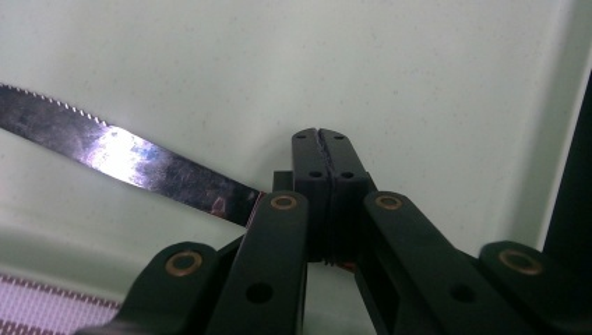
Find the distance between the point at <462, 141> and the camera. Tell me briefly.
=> About 4.8 inches.
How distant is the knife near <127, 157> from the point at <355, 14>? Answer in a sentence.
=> I get 3.9 inches.
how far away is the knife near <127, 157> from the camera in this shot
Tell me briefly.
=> Roughly 4.0 inches.
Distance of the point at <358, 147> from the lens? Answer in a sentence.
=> That's 4.6 inches.
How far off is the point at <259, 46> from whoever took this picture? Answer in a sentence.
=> I'd estimate 4.4 inches.
